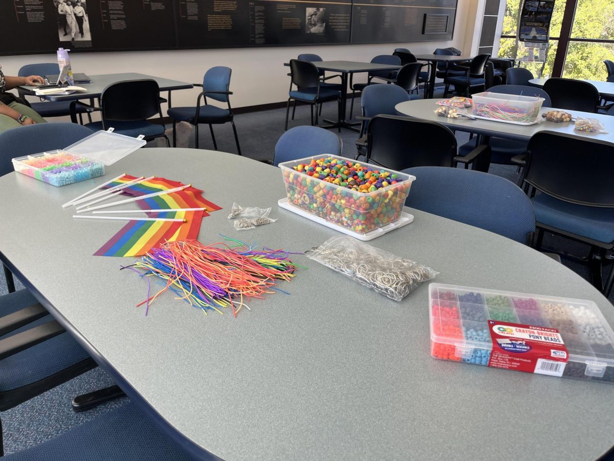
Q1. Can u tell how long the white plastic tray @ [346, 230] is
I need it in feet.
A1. 1.2

